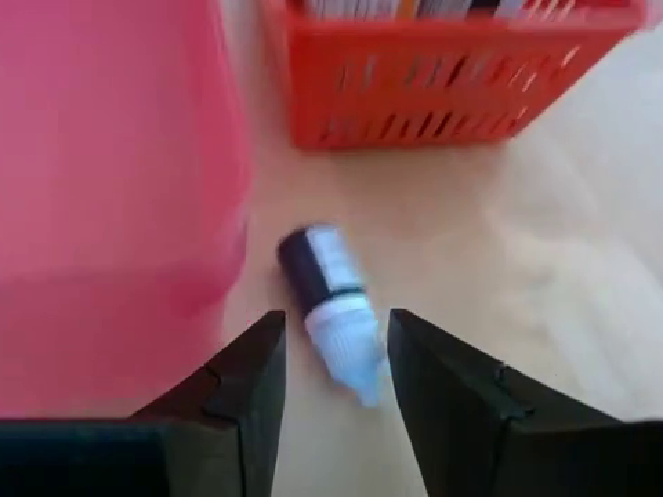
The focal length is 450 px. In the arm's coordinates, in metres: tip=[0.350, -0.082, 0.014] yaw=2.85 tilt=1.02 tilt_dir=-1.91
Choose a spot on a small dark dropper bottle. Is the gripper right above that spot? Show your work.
Small dark dropper bottle: pixel (330, 307)
Going straight down, the gripper lands at: (333, 334)
Gap right in the image ≈ -0.001 m
Gap up in the image ≈ 0.007 m
Image right, in the arm's axes = (cos(yaw), sin(yaw)) = (cos(2.85), sin(2.85)) = (-0.958, 0.287)
Image up, in the arm's axes = (-sin(yaw), cos(yaw)) = (-0.287, -0.958)
Move = gap right × image right + gap up × image up = -0.001 × (-0.958, 0.287) + 0.007 × (-0.287, -0.958) = (-0.001, -0.007) m
Target = tip + move = (0.350, -0.082) + (-0.001, -0.007) = (0.349, -0.089) m
Length of the move = √((-0.001)² + (-0.007)²) = 0.007 m
Lined up (within 0.02 m)? 0.007 < 0.02, so yes
